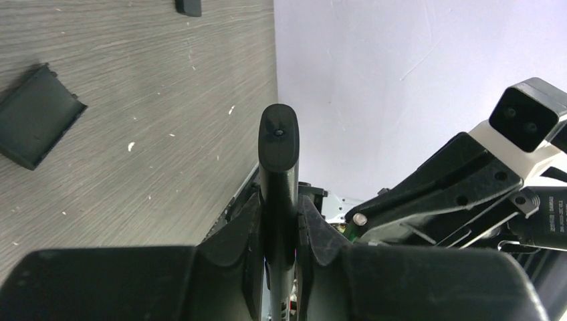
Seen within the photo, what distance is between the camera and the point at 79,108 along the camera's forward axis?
0.721ft

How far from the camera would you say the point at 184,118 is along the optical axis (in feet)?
1.19

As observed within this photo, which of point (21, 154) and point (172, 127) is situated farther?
point (172, 127)

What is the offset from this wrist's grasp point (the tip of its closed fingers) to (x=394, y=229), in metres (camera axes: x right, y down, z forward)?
(0.085, 0.032, 0.062)

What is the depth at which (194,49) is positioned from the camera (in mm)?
368

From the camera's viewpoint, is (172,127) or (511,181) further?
(172,127)

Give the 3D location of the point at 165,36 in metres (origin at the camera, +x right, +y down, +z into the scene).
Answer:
(-0.128, -0.136, 0.312)

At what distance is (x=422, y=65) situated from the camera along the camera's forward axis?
2.209 ft

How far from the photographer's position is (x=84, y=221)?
0.24 metres

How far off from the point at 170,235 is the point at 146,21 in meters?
0.24

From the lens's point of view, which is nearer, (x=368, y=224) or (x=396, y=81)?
(x=368, y=224)

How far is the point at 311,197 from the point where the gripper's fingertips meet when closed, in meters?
0.39

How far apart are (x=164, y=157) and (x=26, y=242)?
0.15 m

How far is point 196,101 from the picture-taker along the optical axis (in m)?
0.38

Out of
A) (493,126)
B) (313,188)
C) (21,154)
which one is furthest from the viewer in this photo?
(313,188)

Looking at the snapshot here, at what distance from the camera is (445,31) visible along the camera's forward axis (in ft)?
2.07

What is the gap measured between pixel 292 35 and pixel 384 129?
33.8cm

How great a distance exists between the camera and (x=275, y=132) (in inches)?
4.08

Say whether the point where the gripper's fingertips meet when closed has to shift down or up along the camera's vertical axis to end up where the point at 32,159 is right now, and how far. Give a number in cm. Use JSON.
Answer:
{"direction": "up", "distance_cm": 1.9}

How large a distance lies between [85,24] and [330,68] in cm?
58.2

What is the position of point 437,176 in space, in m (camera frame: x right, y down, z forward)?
(0.117, 0.011, 0.218)

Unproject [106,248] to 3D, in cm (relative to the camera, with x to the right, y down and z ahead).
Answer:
(-2.1, 1.0, 3.4)

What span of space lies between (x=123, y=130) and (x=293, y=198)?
0.23 metres

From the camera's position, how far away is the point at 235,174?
0.53 m

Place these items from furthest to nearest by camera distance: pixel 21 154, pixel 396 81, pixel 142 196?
pixel 396 81 → pixel 142 196 → pixel 21 154

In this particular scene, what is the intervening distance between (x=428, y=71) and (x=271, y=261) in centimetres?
70.0

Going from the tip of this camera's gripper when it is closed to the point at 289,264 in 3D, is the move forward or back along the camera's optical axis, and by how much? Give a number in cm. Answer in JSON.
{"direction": "back", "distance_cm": 2.0}
